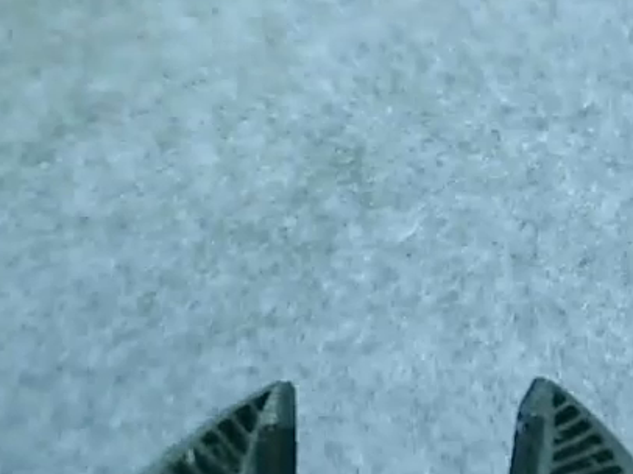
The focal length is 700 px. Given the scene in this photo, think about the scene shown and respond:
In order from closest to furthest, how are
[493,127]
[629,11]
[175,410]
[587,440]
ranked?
[587,440]
[175,410]
[493,127]
[629,11]

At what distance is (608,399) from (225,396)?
10.8cm

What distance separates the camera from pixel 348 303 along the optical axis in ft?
0.659

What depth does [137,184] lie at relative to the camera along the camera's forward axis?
21.2 centimetres

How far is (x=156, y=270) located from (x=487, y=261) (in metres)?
0.098

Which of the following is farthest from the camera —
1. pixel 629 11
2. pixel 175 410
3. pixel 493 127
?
pixel 629 11

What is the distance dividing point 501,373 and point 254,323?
71 mm

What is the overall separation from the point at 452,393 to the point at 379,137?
87mm

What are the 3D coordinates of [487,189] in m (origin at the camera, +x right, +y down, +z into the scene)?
(0.055, -0.015, 0.226)

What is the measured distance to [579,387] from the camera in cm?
19.6

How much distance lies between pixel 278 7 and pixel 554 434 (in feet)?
0.635

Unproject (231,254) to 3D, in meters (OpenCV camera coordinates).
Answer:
(-0.024, 0.005, 0.204)

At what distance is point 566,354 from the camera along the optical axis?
20.1cm

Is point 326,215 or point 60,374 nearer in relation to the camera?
point 60,374

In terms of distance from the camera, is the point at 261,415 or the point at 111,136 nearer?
the point at 261,415

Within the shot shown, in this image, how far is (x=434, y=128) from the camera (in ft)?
0.774

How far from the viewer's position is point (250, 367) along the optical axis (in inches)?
7.40

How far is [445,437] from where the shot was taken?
0.605ft

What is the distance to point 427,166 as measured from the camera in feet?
0.749

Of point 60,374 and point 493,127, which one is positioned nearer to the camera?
point 60,374

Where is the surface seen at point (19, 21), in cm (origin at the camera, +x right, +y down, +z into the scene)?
(-9.6, -7.0, 23.7)

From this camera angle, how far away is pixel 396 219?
217 millimetres

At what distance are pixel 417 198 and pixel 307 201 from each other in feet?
0.115
